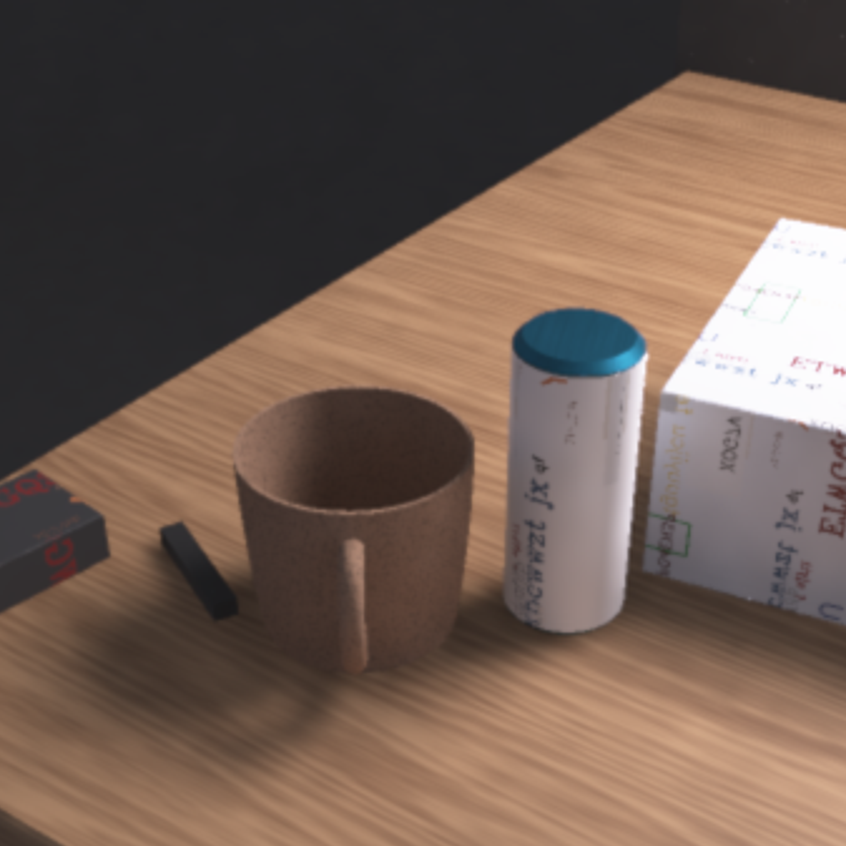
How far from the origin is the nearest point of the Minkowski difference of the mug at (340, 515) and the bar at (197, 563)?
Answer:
roughly 10 millimetres
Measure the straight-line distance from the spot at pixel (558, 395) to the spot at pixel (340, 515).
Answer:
roughly 95 millimetres
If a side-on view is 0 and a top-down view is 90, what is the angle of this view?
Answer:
roughly 31 degrees
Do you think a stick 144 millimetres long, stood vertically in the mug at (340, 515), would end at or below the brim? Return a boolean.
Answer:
false
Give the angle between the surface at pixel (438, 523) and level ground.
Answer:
roughly 88 degrees
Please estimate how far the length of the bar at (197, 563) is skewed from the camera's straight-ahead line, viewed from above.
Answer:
roughly 28 degrees
